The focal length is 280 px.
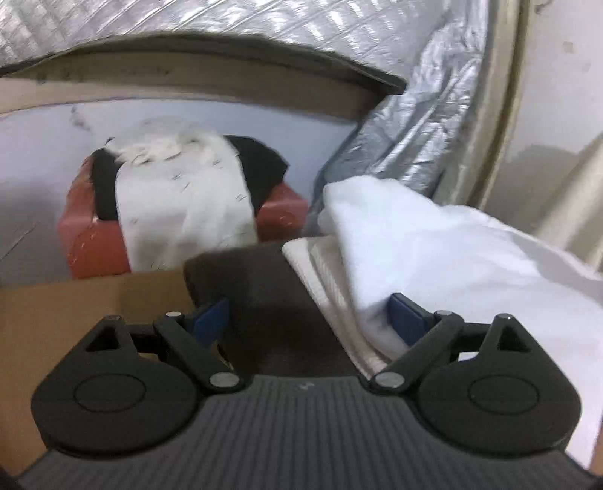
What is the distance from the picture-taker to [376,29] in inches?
17.63

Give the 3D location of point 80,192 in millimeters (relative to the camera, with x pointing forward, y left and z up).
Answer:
(344, 359, 75)

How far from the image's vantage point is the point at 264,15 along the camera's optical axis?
36.9 cm

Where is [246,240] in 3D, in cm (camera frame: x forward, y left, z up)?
(42.2, 8.6, -0.2)

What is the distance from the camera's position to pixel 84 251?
32.0 centimetres

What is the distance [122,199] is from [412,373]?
0.389 m

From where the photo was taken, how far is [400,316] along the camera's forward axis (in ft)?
0.418

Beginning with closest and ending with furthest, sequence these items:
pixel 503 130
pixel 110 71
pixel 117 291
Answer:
pixel 117 291
pixel 110 71
pixel 503 130

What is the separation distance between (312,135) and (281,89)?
0.187 m

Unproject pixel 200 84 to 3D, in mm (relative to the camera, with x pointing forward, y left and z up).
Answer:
(559, 241, 362)

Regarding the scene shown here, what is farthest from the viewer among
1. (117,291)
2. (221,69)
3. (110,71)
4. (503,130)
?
(503,130)

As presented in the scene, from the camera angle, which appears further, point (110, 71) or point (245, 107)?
point (245, 107)

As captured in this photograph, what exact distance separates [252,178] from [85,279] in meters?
0.319

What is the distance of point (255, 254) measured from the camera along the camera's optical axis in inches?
7.42

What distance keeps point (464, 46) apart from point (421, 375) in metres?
0.977

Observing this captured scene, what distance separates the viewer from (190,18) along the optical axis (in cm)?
33.0

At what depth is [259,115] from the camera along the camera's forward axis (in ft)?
2.281

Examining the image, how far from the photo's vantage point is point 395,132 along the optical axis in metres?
0.811

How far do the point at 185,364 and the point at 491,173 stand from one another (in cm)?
111.6

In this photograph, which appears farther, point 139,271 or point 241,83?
point 241,83

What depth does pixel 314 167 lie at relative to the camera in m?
0.890

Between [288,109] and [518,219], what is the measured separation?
87.8 centimetres

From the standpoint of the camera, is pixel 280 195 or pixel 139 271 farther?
pixel 280 195
